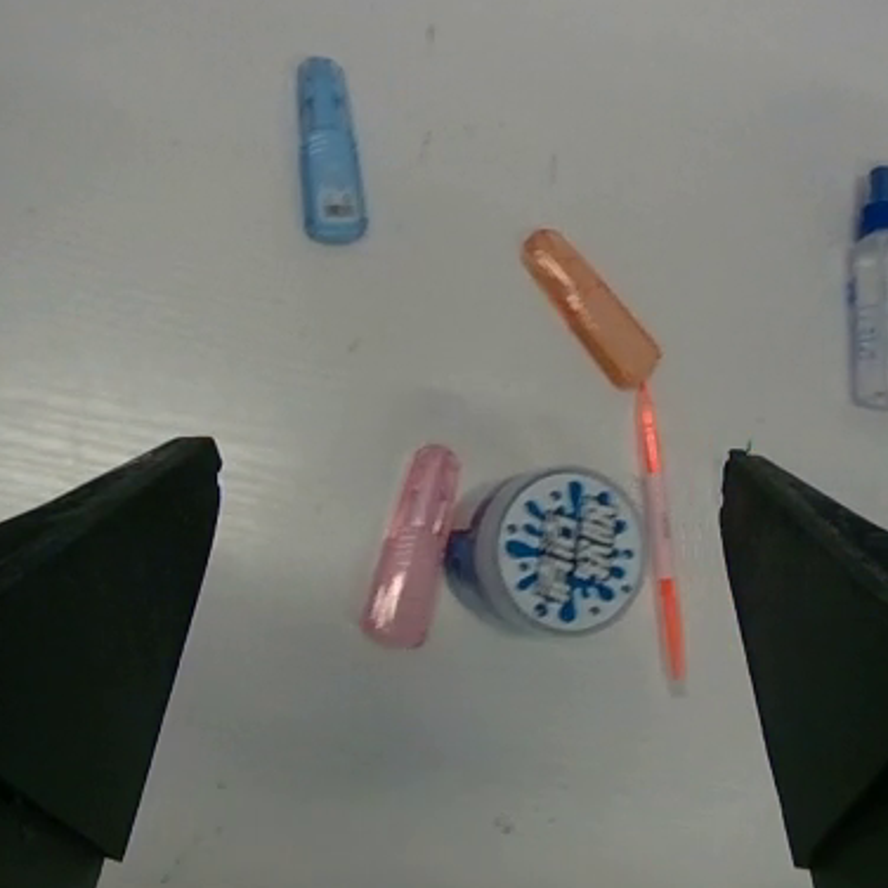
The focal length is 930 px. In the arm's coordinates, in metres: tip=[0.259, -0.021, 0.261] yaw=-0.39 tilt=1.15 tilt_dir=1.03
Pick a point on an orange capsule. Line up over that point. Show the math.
Orange capsule: at (598, 317)
Where the gripper would land: (284, 539)
Error right in the image ≈ 0.134 m
Error up in the image ≈ 0.104 m
Image right, in the arm's axes = (cos(yaw), sin(yaw)) = (cos(-0.39), sin(-0.39)) = (0.925, -0.380)
Image up, in the arm's axes = (-sin(yaw), cos(yaw)) = (0.380, 0.925)
Move = error right × image right + error up × image up = 0.134 × (0.925, -0.380) + 0.104 × (0.380, 0.925) = (0.163, 0.045) m
New position = tip + move = (0.259, -0.021) + (0.163, 0.045) = (0.422, 0.024) m
Length of the move = √(0.163² + 0.045²) = 0.169 m
Already lined up (within 0.02 m)? 0.169 ≥ 0.02, so no
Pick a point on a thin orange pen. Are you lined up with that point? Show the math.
Thin orange pen: at (655, 497)
Where the gripper would land: (284, 539)
Error right in the image ≈ 0.169 m
Error up in the image ≈ 0.024 m
Image right, in the arm's axes = (cos(yaw), sin(yaw)) = (cos(-0.39), sin(-0.39)) = (0.925, -0.380)
Image up, in the arm's axes = (-sin(yaw), cos(yaw)) = (0.380, 0.925)
Move = error right × image right + error up × image up = 0.169 × (0.925, -0.380) + 0.024 × (0.380, 0.925) = (0.165, -0.042) m
New position = tip + move = (0.259, -0.021) + (0.165, -0.042) = (0.424, -0.063) m
Length of the move = √(0.165² + (-0.042)²) = 0.170 m
Lined up (within 0.02 m)? 0.170 ≥ 0.02, so no
